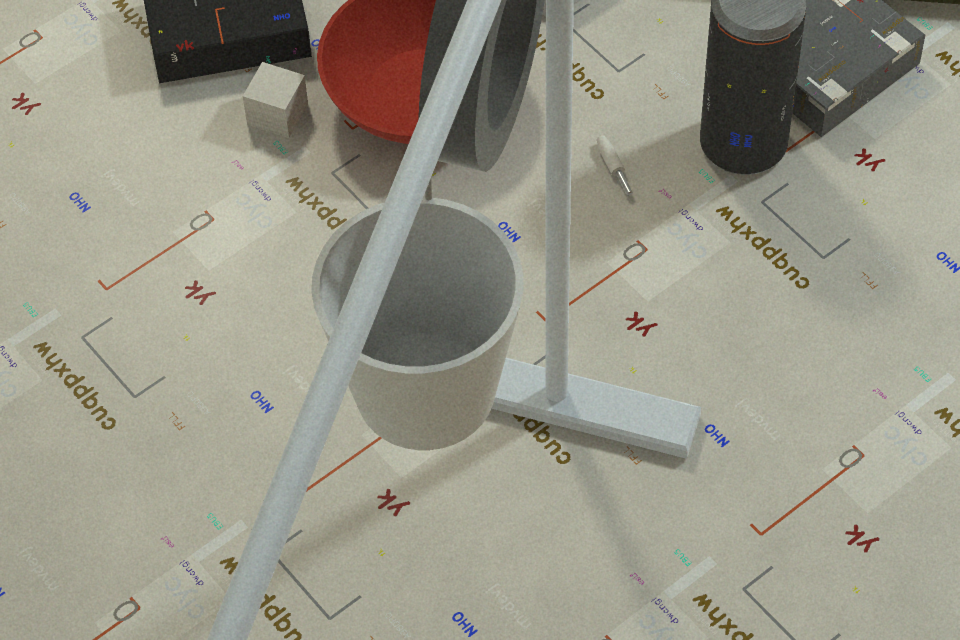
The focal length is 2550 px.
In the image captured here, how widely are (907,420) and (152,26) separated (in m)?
0.516

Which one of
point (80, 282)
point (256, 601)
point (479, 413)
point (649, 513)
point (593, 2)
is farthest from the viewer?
point (593, 2)

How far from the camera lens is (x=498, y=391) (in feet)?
4.701

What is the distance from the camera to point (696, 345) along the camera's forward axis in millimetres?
1461

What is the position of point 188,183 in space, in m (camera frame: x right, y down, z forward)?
(-0.175, -0.082, 1.531)

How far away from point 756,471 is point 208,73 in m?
0.428

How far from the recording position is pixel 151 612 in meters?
1.376

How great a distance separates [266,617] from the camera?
1.372 m

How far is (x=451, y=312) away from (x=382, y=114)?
544mm

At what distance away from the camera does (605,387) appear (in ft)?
4.701

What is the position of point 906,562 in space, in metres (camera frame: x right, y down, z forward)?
(0.231, 0.131, 1.382)

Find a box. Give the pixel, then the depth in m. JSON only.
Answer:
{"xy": [850, 58], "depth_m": 1.536}

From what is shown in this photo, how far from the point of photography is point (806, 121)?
1.542 metres

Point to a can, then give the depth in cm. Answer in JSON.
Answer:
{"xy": [750, 82], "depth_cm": 144.7}

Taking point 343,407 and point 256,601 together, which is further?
point 343,407

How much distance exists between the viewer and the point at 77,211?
1.522 metres

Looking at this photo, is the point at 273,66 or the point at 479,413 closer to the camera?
the point at 479,413

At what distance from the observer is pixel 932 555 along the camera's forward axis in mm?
1384

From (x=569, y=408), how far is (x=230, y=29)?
0.332 m
